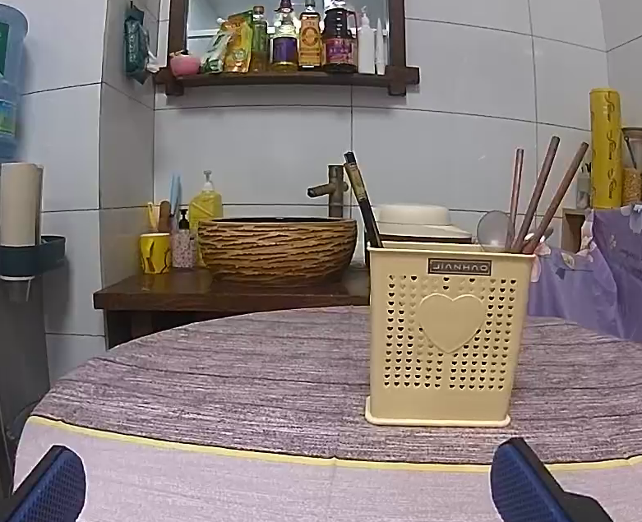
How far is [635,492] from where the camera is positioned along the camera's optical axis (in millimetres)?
288

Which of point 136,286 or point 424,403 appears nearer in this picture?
point 424,403

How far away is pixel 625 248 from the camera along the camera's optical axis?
1137 millimetres

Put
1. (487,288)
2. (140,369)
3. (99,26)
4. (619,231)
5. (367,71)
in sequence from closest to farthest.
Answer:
(487,288), (140,369), (99,26), (619,231), (367,71)

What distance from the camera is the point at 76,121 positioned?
3.443ft

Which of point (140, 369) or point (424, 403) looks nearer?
point (424, 403)

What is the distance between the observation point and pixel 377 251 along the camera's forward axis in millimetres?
405

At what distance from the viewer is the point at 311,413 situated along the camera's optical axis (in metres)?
0.447

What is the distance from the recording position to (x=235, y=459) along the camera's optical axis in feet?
1.177

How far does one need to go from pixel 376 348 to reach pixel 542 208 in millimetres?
1293

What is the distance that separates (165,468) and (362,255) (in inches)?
43.68

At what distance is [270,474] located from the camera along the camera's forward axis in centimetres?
34.1

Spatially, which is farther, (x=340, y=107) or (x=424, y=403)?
(x=340, y=107)

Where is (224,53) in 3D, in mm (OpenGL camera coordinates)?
(-266, 600, -1343)

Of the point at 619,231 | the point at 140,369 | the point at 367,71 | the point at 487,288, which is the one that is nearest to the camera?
the point at 487,288

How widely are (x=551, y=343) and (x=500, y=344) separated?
315 mm

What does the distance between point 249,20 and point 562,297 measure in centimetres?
110.8

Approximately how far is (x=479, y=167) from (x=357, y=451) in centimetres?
128.1

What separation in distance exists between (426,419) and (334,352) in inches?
8.95

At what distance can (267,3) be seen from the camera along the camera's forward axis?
1.423 metres

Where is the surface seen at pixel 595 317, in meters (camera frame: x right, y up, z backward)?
(0.631, -0.118, -1.031)

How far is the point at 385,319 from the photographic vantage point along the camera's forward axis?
0.415 meters

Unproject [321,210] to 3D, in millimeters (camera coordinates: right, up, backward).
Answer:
(3, 149, -1495)
